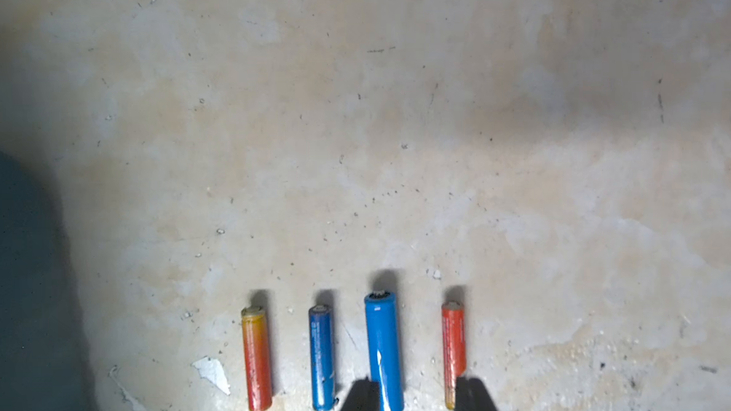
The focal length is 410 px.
The remaining forward travel before the fingers are even with the slim red-orange battery at pixel (257,353) is three inches.
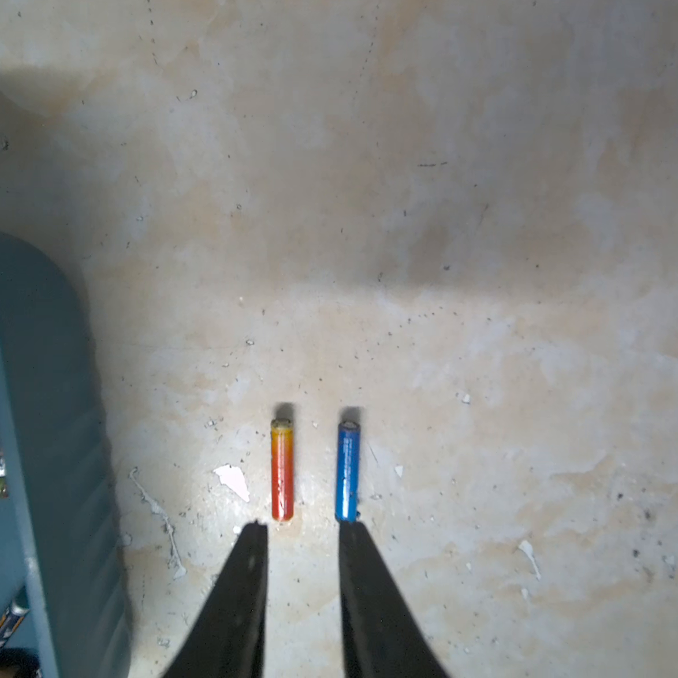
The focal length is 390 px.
The remaining forward travel before the fingers are even with the orange battery at pixel (280,426) is three inches.
